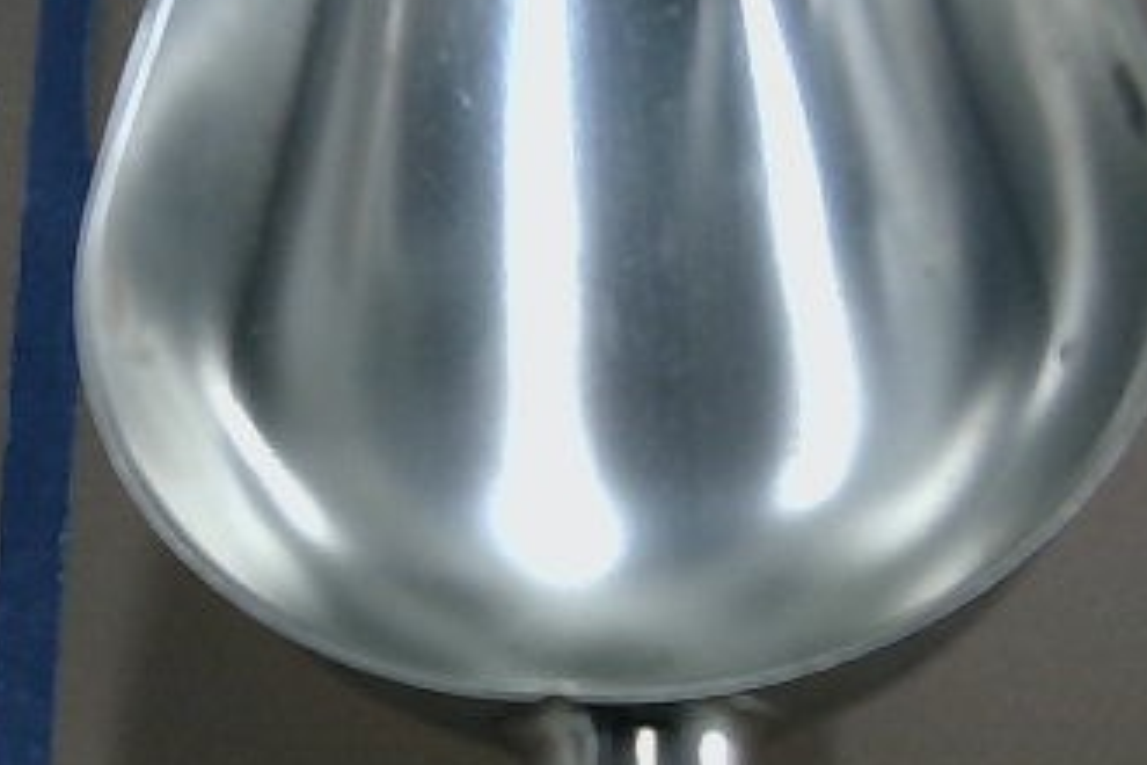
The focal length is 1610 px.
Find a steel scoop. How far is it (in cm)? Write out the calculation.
Pixel: (637, 248)
Edges: (80, 262), (995, 583)
Size in the image = √((995 - 80)² + (583 - 262)²) = 970 px
Actual size ≈ 9.3 cm
Depth = focal length · actual size / size in the image = 1610 · 9.3 / 970 = 15.4 cm
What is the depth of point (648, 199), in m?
0.170
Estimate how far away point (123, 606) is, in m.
0.219
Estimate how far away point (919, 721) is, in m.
0.217
